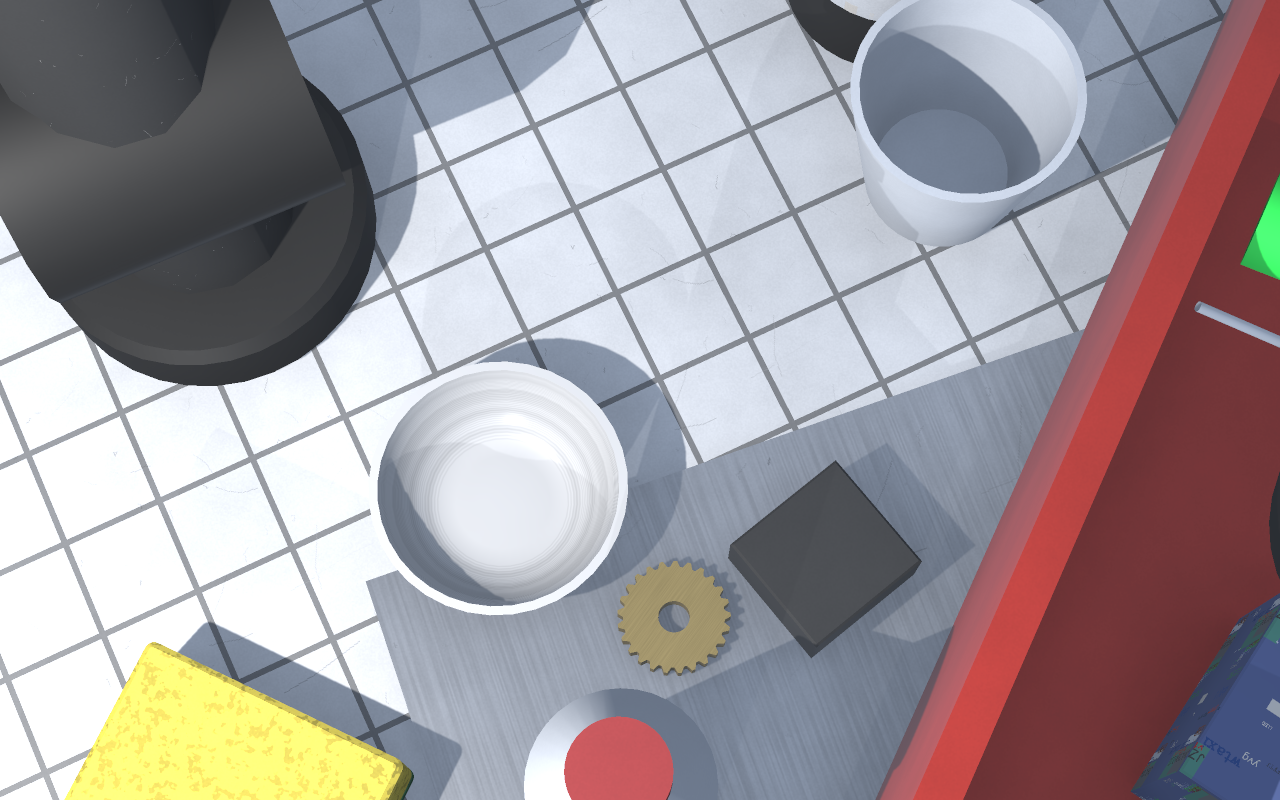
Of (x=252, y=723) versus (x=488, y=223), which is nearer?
(x=252, y=723)

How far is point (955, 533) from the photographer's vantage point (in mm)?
771

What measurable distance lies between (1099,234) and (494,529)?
0.790 ft

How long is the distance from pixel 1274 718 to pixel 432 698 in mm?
275

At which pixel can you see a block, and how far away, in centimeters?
(823, 558), 74.2 centimeters

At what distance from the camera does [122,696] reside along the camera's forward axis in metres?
0.724

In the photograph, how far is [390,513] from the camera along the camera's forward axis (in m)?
0.753

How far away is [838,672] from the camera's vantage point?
2.489 ft

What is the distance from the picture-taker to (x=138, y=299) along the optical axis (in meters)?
0.760

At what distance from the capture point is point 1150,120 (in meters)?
0.812

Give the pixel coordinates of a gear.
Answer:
(663, 641)

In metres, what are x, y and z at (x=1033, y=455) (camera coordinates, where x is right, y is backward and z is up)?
(0.132, -0.750, -0.019)

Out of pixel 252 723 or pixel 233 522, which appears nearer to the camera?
pixel 252 723

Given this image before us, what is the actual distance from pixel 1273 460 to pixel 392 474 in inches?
11.99

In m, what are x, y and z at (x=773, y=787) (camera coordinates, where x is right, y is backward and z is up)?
(0.045, -0.749, -0.130)

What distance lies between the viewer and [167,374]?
773mm

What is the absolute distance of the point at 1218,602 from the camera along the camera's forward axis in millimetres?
763

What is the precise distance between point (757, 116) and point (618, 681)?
212mm
